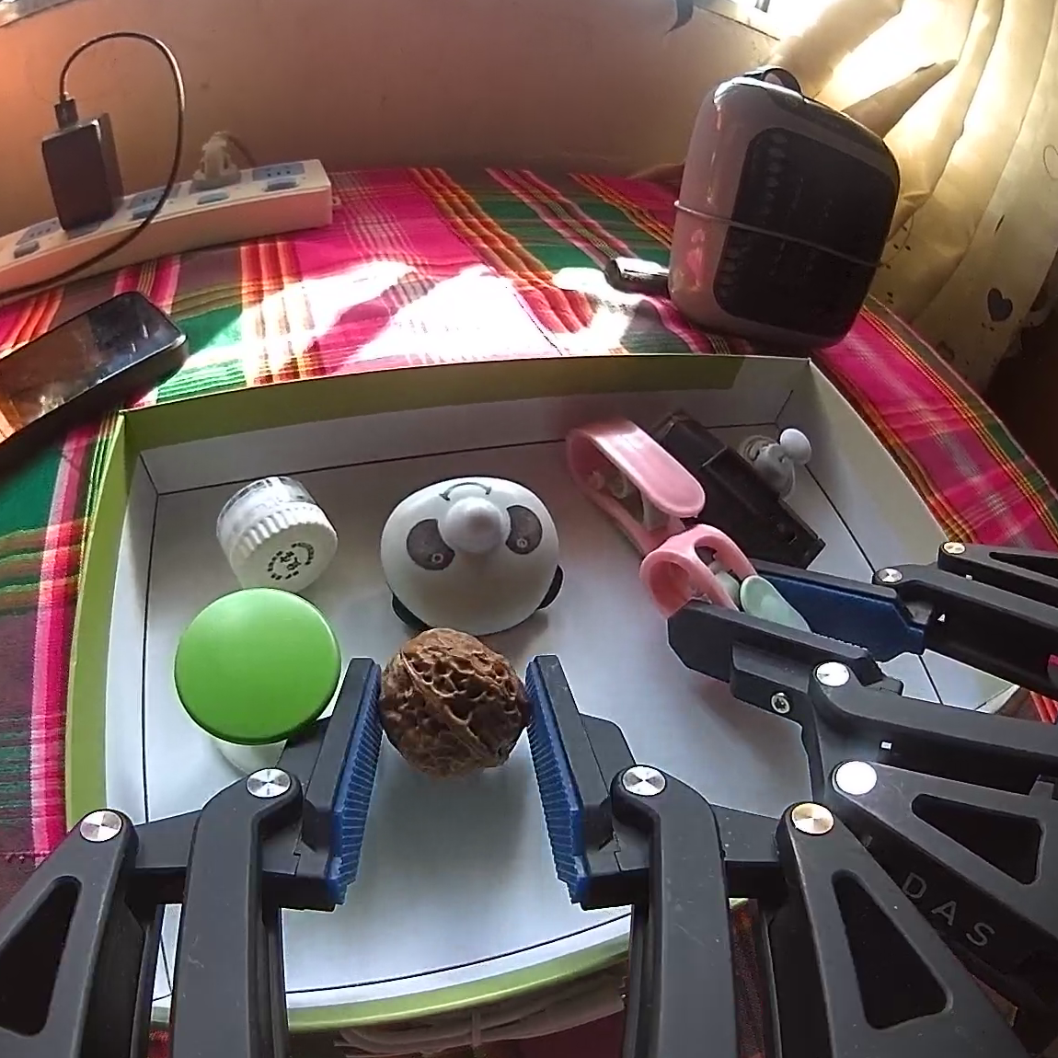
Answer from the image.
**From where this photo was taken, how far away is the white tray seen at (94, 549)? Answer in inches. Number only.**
4.3

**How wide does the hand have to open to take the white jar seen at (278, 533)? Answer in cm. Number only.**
2.6

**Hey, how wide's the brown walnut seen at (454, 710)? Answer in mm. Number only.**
29

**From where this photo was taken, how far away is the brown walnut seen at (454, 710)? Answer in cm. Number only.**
10.5

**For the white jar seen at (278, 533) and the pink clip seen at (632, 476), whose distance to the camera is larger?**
pink clip

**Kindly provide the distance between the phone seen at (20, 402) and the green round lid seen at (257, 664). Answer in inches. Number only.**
6.8

